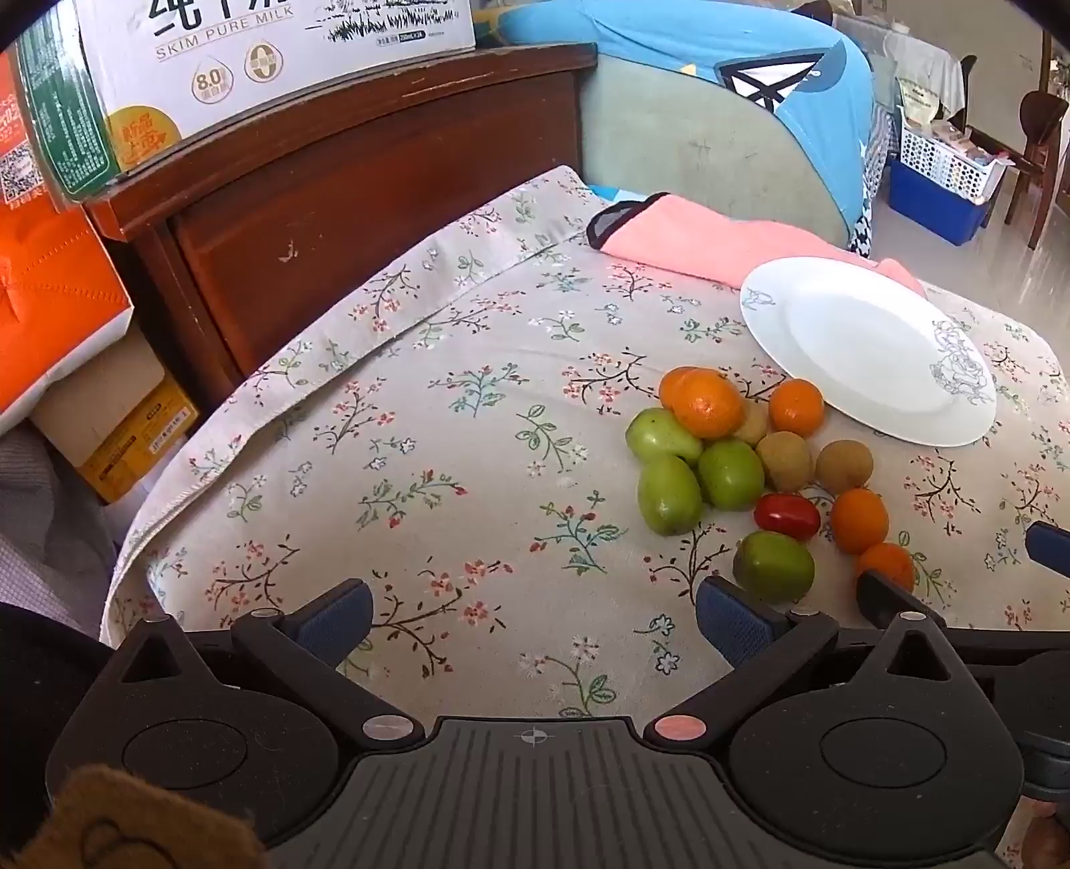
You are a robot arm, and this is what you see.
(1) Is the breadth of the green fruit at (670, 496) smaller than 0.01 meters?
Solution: No.
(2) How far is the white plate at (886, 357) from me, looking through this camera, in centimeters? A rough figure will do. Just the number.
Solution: 28
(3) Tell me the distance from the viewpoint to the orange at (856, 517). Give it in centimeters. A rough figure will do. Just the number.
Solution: 18
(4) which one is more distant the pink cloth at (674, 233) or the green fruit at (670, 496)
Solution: pink cloth
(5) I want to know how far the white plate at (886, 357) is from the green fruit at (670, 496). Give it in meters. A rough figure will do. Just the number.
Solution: 0.22
